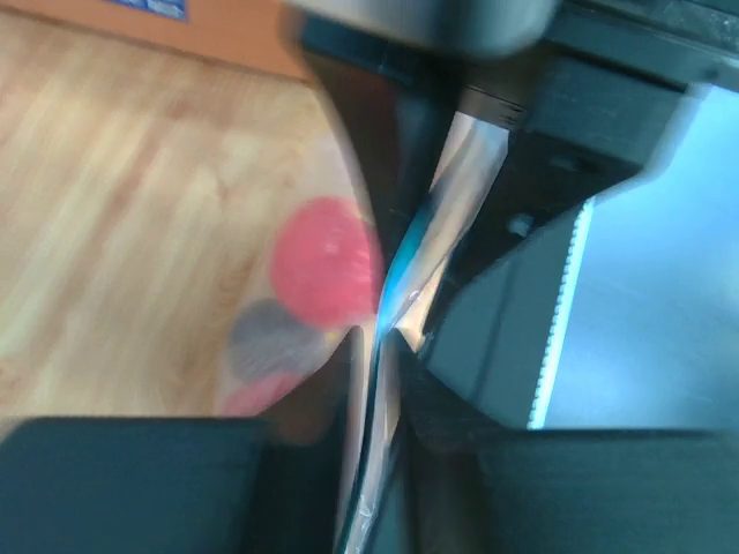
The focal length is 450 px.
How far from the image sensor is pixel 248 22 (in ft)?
0.985

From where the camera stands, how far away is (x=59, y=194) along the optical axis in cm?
31.9

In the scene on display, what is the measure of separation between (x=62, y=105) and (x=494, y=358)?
0.404m

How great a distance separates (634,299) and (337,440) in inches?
19.73

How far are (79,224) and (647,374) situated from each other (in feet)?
1.783

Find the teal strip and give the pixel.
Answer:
(404,256)

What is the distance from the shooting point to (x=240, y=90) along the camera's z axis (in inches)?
14.80

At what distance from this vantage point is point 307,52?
79 millimetres

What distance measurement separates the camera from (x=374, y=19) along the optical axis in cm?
7.2

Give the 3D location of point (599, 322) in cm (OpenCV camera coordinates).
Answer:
(23.0, 4.4, 46.3)

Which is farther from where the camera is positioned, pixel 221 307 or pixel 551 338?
pixel 551 338

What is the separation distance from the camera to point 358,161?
0.373ft

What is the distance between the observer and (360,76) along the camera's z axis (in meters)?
0.081

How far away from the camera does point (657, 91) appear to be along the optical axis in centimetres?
6.8

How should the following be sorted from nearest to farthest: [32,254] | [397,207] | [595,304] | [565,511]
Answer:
[565,511]
[397,207]
[32,254]
[595,304]

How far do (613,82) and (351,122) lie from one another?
52 mm

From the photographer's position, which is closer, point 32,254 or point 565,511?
point 565,511

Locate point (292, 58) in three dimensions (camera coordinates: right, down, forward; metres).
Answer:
(-0.064, -0.169, 0.341)
